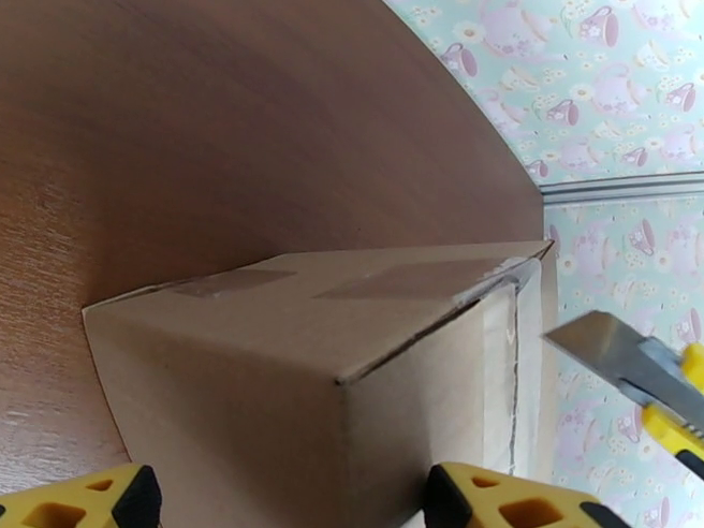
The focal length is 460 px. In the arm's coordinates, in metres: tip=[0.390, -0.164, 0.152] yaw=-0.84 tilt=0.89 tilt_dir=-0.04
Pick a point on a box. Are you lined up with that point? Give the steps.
Box: at (292, 391)
Where the gripper would land if lowered vertically: (305, 481)
Offset right in the image ~ -0.006 m
Offset up in the image ~ 0.022 m
Image right, in the arm's axes = (cos(yaw), sin(yaw)) = (cos(-0.84), sin(-0.84)) = (0.667, -0.745)
Image up, in the arm's axes = (-sin(yaw), cos(yaw)) = (0.745, 0.667)
Move = offset right * image right + offset up * image up = -0.006 * (0.667, -0.745) + 0.022 * (0.745, 0.667) = (0.012, 0.019) m
New position = tip + move = (0.390, -0.164) + (0.012, 0.019) = (0.402, -0.145) m
Distance to move = sqrt(0.012**2 + 0.019**2) = 0.022 m
Lined up (within 0.02 m)? 0.022 >= 0.02, so no
